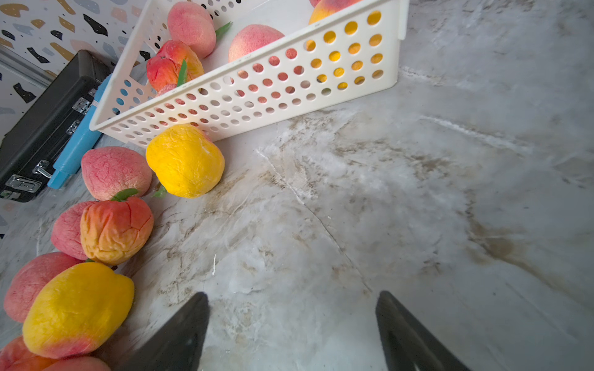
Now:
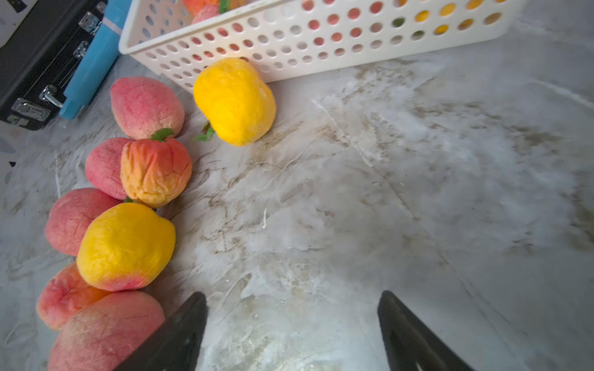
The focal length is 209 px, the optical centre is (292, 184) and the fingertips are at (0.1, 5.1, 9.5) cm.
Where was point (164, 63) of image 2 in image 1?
[128, 134]
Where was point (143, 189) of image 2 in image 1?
[98, 248]
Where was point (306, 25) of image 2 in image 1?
[245, 89]
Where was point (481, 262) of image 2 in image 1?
[399, 286]
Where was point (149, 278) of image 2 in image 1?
[98, 339]
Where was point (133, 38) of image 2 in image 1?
[102, 117]
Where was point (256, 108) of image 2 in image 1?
[198, 164]
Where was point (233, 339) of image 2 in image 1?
out of view
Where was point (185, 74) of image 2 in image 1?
[148, 140]
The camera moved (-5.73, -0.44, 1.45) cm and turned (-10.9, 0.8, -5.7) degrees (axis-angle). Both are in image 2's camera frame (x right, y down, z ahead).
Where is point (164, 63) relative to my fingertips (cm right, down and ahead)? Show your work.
Match in image 1: (128, 134)
Lens distortion: small
Corrected for the turn = (128, 134) rotated by (10.9, -0.8, 5.7) degrees = (119, 70)
Parallax in x = 119 − 164 = -45 px
Pixels from centre = 119 − 292 = -173 px
Depth = (focal length × move right − pixels from centre × move ahead) / parallax = (209 × (-5.73) − (-173) × 1.45) / (-45) = (-1197.57 − (-250.85)) / (-45) = -946.72 / (-45) = 21.0 cm
Right of the camera ≈ -12.9 cm
Down from the camera ≈ -11.3 cm
From the fingertips = (right, down, depth) − fingertips = (-12.9, -11.3, 21.0) − (0.1, 5.1, 9.5) = (-13.0, -16.4, 11.5) cm
Between the fingers? no
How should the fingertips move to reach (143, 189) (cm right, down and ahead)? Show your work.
Match in image 1: (98, 248)
Lens distortion: small
Corrected for the turn = (98, 248) rotated by (10.9, -0.8, 5.7) degrees = (95, 188)
Parallax in x = 95 − 143 = -48 px
Pixels from centre = 95 − 292 = -197 px
Depth = (focal length × move right − pixels from centre × move ahead) / parallax = (209 × (-5.73) − (-197) × 1.45) / (-48) = (-1197.57 − (-285.65)) / (-48) = -911.92 / (-48) = 19.0 cm
Right of the camera = (x − centre x) × depth / focal length = (143 − 292) × 19.0 / 209 = -13.5 cm
Down from the camera = (y − centre y) × depth / focal length = (189 − 184) × 19.0 / 209 = 0.5 cm
From the fingertips = (right, down, depth) − fingertips = (-13.5, 0.5, 19.0) − (0.1, 5.1, 9.5) = (-13.6, -4.6, 9.5) cm
Between the fingers? no
